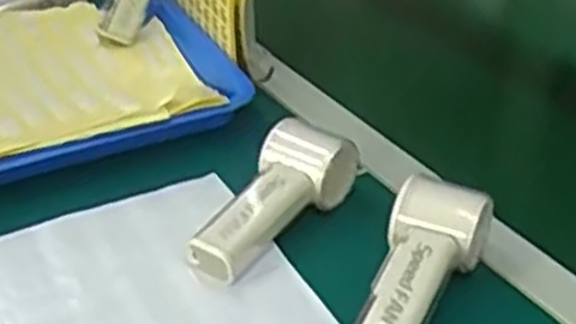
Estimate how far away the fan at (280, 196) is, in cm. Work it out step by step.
Opposite edges: (330, 133), (219, 284)
True size ≈ 13.9 cm
Size in the image = √((330 - 219)² + (284 - 133)²) = 187 px
Focal length ≈ 890 px
Depth = focal length × true size / size in the image = 890 × 13.9 / 187 = 66.2 cm
